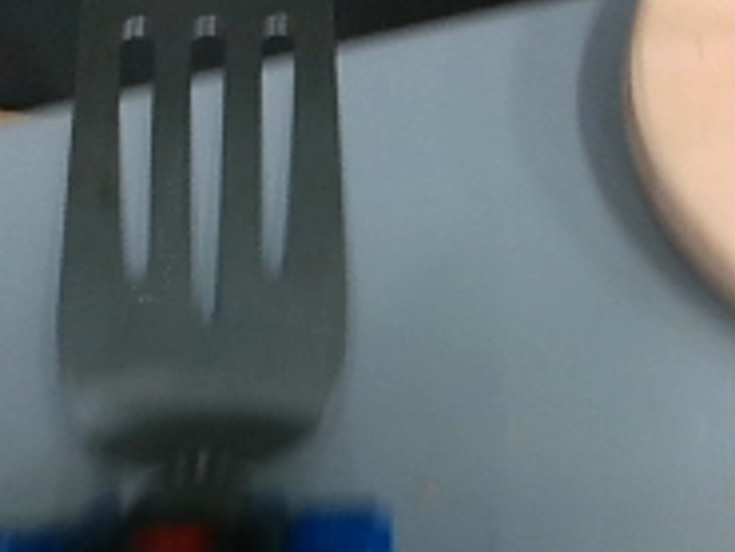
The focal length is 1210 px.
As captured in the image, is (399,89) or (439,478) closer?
(439,478)

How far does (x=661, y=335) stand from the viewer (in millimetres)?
183

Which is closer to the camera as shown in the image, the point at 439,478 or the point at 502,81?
the point at 439,478

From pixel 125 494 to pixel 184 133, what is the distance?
60 mm

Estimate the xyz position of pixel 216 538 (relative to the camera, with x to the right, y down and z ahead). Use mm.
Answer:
(-16, 29, 132)

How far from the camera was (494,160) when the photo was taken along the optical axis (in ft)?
0.646

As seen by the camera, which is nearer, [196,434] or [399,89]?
[196,434]

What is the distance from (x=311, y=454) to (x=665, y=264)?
0.207 feet

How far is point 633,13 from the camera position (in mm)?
211

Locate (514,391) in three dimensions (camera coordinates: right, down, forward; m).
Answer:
(0.022, 0.017, 0.179)

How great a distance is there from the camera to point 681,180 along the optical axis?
0.587ft

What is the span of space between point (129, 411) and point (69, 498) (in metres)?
0.015

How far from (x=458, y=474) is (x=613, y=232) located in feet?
0.156

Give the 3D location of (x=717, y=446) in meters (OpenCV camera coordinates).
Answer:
(0.051, 0.025, 0.175)

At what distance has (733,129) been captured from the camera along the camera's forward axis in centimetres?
18.3

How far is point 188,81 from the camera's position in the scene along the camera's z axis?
203mm

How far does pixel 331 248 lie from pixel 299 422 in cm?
2.9

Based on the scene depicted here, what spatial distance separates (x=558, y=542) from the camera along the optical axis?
0.169 metres

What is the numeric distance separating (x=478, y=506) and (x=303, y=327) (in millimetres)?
37

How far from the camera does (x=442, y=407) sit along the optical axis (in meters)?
0.178

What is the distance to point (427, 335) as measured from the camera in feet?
0.601
